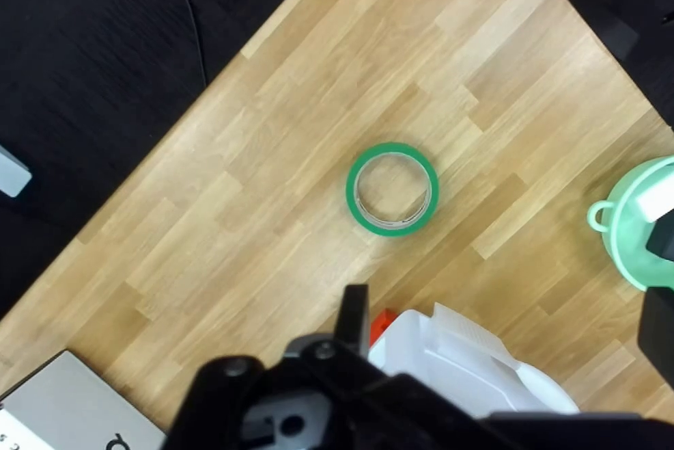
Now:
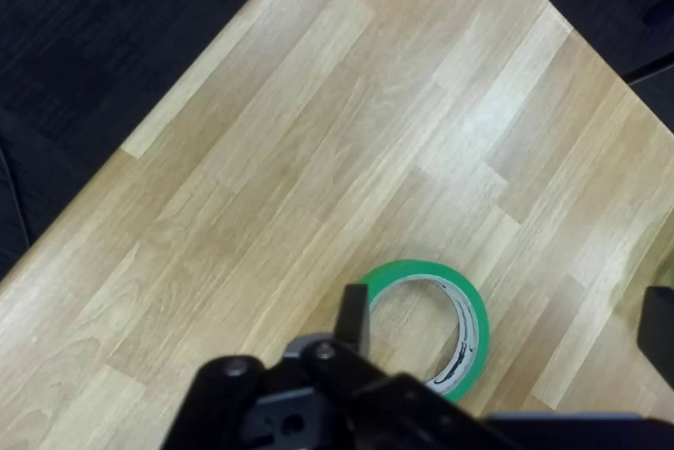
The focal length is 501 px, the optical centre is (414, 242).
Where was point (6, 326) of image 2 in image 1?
[181, 141]
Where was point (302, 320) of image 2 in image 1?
[329, 167]
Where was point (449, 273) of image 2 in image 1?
[416, 155]
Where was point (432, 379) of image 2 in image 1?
[402, 219]
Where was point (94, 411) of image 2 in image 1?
[218, 193]
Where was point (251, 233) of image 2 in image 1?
[305, 111]
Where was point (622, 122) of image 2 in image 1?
[584, 66]
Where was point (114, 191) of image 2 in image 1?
[235, 75]
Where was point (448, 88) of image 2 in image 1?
[445, 29]
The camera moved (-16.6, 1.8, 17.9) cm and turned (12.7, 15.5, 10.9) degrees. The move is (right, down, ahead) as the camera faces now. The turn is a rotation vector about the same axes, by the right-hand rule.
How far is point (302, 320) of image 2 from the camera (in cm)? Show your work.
Same point in image 1: (329, 167)
Lens distortion: small
With the camera's turn undone = (329, 167) rotated by (-12.7, -15.5, -10.9) degrees = (177, 310)
Parallax in x = 177 - 302 = -125 px
Pixels from centre = 177 - 414 = -237 px
Depth = (focal length * move right - pixels from centre * move ahead) / parallax = (501 * (-16.6) - (-237) * 17.9) / (-125) = (-8316.6 - (-4242.3)) / (-125) = -4074.3 / (-125) = 32.6 cm
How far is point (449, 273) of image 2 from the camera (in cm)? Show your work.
Same point in image 1: (416, 155)
Lens distortion: small
With the camera's turn undone = (416, 155) rotated by (-12.7, -15.5, -10.9) degrees = (272, 280)
Parallax in x = 272 - 449 = -177 px
Pixels from centre = 272 - 414 = -142 px
Depth = (focal length * move right - pixels from centre * move ahead) / parallax = (501 * (-16.6) - (-142) * 17.9) / (-177) = (-8316.6 - (-2541.8)) / (-177) = -5774.8 / (-177) = 32.6 cm
